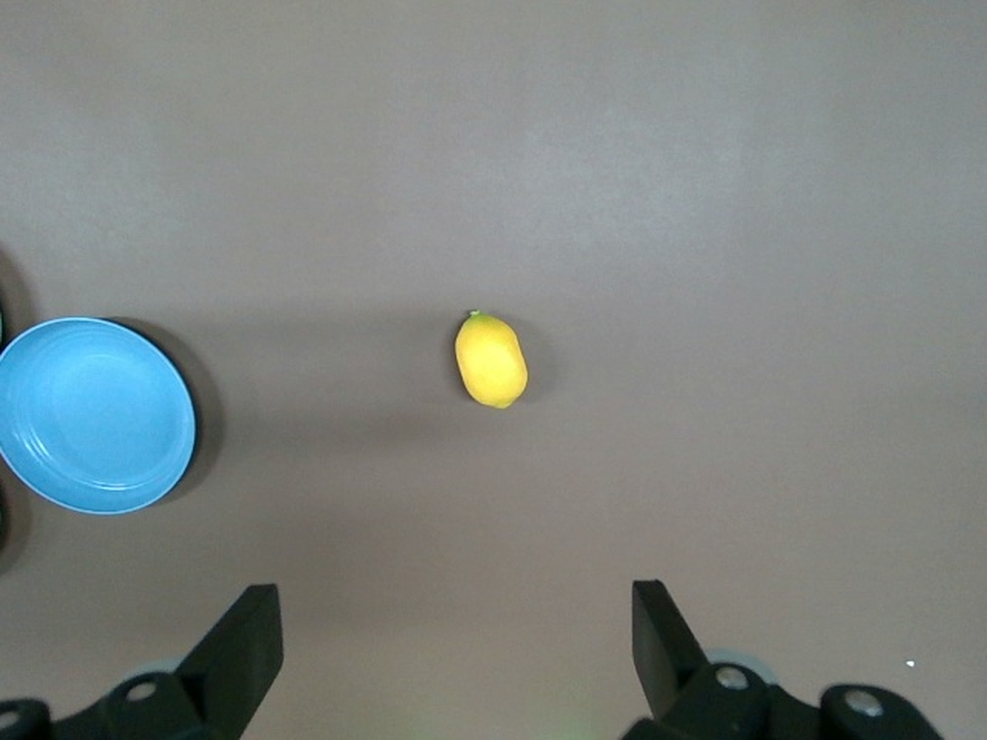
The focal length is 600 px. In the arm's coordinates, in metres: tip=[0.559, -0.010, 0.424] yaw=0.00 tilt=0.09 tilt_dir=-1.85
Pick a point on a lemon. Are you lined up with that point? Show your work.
Lemon: at (488, 347)
Going straight down, the gripper lands at: (490, 357)
Gap right in the picture ≈ -0.002 m
Gap up in the picture ≈ 0.008 m
Picture right, in the arm's axes = (cos(yaw), sin(yaw)) = (cos(0.00), sin(0.00)) = (1.000, 0.000)
Picture up, in the arm's axes = (-sin(yaw), cos(yaw)) = (0.000, 1.000)
Move = gap right * picture right + gap up * picture up = -0.002 * (1.000, 0.000) + 0.008 * (0.000, 1.000) = (-0.002, 0.008) m
New position = tip + move = (0.559, -0.010) + (-0.002, 0.008) = (0.557, -0.002) m
Distance to move = sqrt((-0.002)^2 + 0.008^2) = 0.008 m
Lined up (within 0.02 m)? 0.008 < 0.02, so yes
